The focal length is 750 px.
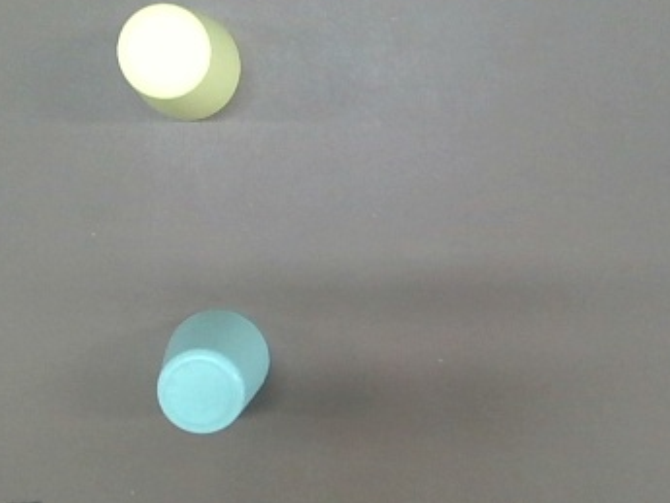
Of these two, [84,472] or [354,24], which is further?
[84,472]

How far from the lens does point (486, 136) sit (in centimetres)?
54.1

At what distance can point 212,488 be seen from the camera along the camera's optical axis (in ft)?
1.886

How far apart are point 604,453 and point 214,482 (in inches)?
11.75

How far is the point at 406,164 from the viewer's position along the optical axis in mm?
543

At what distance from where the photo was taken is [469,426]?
0.569m

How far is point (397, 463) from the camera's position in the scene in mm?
572

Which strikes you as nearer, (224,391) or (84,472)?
(224,391)

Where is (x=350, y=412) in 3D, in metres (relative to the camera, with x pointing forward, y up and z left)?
(0.567, -0.122, -0.012)

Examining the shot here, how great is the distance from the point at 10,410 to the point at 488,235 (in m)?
0.383

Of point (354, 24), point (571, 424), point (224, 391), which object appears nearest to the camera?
point (224, 391)

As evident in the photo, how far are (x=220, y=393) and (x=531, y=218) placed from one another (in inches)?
9.99

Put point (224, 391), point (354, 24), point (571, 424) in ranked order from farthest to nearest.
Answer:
point (571, 424) > point (354, 24) > point (224, 391)

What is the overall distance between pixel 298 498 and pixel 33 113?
34.7cm

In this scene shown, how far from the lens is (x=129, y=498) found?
57.5 cm

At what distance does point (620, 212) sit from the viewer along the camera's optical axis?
548 mm

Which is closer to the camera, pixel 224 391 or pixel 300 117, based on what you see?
pixel 224 391

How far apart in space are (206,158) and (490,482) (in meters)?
0.324

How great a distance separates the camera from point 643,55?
21.01 inches

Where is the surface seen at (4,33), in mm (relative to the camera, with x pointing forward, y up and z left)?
(530, 155, 235)

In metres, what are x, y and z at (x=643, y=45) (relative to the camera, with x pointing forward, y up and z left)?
(0.533, 0.146, -0.218)

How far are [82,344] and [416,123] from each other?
0.296 metres

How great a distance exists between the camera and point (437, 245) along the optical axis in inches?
21.69
